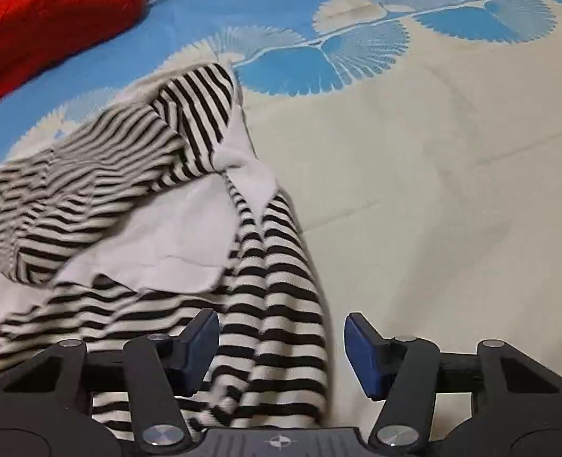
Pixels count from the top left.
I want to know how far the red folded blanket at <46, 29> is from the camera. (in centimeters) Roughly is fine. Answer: 76 cm
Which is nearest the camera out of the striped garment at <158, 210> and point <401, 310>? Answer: point <401, 310>
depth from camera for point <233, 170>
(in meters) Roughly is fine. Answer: 0.38 m
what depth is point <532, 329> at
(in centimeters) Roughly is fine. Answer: 23 cm
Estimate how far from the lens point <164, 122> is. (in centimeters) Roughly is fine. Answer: 42 cm
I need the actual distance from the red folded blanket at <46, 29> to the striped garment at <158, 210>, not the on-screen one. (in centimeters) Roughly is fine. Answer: 75 cm
